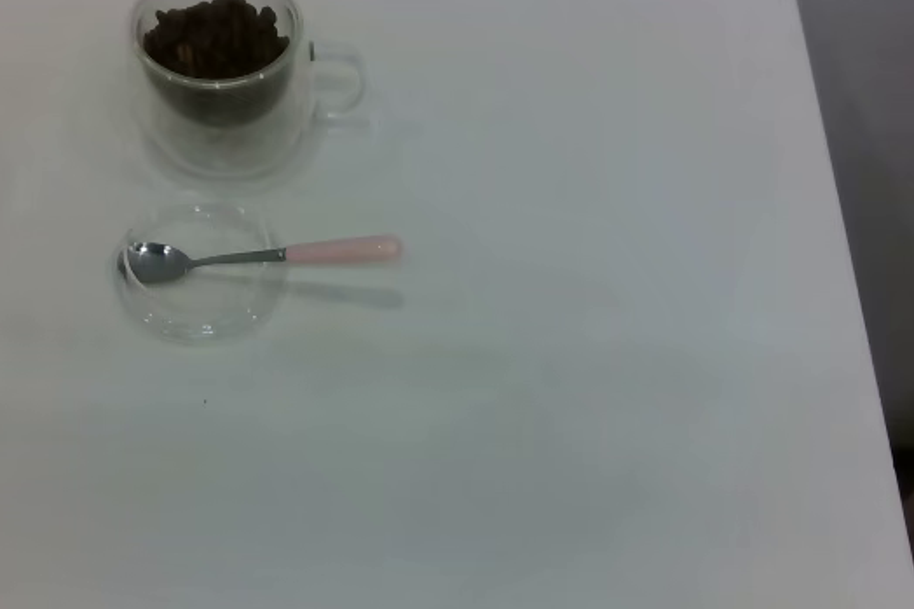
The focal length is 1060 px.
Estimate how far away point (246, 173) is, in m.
0.579
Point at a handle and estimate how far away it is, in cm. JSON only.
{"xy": [370, 248], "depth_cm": 55.4}
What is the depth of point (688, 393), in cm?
52.5
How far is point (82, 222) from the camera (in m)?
0.558
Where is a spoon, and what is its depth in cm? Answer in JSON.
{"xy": [157, 264], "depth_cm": 54.7}
